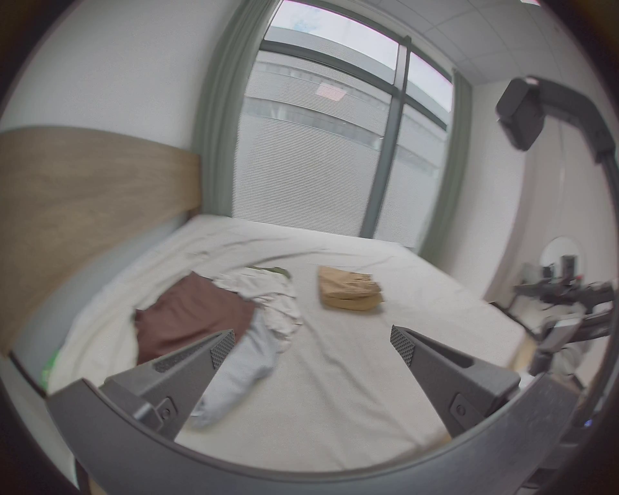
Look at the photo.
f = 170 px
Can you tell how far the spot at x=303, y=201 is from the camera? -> 148.8 cm
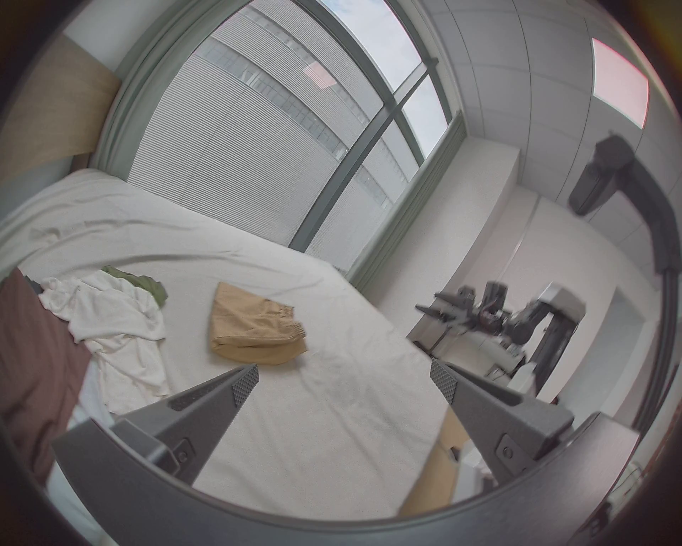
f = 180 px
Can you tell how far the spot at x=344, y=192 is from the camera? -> 150.6 cm
